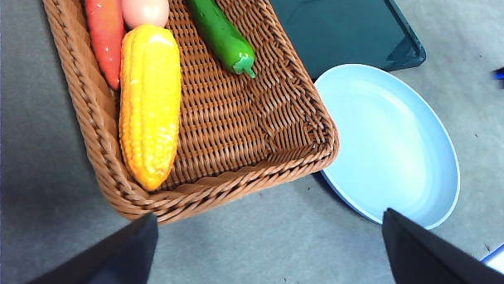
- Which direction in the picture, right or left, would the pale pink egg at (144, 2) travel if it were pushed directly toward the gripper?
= right
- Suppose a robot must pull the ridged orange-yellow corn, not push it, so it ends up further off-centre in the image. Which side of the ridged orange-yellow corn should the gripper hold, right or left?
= left
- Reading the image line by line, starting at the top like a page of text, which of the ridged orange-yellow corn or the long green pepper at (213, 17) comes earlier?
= the long green pepper
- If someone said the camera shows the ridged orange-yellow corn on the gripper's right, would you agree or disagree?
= disagree
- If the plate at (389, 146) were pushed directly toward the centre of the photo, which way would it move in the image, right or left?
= left
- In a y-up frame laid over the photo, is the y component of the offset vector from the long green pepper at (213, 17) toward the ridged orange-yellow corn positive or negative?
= negative
